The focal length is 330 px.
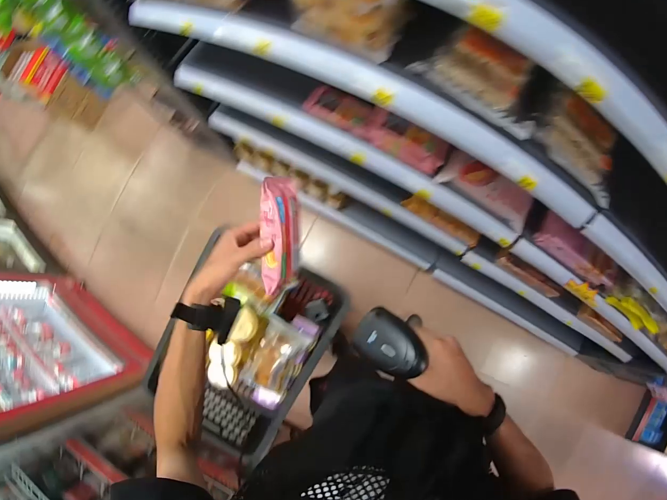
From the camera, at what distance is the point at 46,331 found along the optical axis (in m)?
1.059

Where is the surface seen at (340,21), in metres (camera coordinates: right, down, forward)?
(0.012, -0.284, 0.337)

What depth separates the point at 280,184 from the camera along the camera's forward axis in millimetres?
411

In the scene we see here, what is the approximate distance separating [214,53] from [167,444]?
2.549 feet

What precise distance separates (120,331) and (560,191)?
177.9 cm

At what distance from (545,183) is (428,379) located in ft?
0.994

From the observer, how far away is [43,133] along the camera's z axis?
4.833 ft

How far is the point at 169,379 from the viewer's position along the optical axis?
0.370 metres

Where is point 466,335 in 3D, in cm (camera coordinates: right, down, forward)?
(61.5, 39.5, 139.1)

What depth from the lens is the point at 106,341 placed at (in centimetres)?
121.3

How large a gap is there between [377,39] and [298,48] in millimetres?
121

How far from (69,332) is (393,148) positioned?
1526 mm

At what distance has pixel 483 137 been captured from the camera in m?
0.388

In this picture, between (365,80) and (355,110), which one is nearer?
(365,80)

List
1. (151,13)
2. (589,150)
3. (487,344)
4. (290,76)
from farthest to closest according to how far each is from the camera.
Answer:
(487,344) > (290,76) > (151,13) > (589,150)

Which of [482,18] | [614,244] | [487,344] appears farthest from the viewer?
[487,344]

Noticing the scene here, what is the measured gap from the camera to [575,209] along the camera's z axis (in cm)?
37.8

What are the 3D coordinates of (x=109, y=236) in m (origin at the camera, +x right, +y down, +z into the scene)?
(-1.217, -0.063, 1.486)

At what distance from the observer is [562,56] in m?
0.188

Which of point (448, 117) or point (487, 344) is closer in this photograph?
point (448, 117)

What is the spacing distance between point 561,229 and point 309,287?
69.3cm

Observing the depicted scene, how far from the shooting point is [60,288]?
1218 mm
